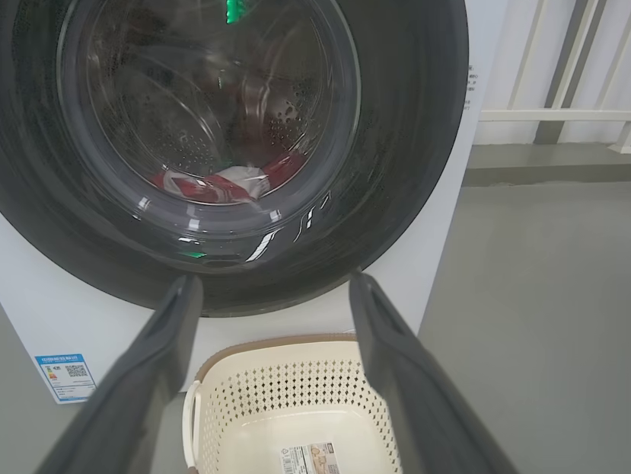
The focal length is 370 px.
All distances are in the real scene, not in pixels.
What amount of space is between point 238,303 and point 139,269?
5.09 inches

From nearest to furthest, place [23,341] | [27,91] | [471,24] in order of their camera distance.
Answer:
[27,91] → [471,24] → [23,341]

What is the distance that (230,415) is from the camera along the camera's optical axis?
0.588 metres

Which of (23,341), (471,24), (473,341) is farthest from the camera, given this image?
(473,341)

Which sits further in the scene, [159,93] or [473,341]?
[473,341]

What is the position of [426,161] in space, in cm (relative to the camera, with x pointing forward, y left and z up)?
(41.5, -11.8, 8.1)

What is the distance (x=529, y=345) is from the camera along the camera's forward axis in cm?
78.4

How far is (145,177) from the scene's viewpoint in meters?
0.467

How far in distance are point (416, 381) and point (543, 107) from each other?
1792 millimetres

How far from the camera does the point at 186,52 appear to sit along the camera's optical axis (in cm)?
39.4

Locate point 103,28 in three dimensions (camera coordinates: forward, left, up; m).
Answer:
(0.337, 0.207, 0.205)

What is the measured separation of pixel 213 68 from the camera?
413mm

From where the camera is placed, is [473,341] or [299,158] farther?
[473,341]

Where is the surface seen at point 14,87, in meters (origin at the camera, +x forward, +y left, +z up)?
(0.313, 0.282, 0.141)

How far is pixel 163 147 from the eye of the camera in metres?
0.464

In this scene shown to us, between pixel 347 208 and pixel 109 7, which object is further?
pixel 347 208

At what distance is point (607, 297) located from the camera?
912 mm

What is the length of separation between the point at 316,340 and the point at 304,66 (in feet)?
1.293

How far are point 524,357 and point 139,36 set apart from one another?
2.709 feet

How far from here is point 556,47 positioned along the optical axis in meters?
1.408

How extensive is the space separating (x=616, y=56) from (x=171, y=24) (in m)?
1.602

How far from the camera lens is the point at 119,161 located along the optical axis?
17.03 inches

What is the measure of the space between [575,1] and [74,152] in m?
1.654
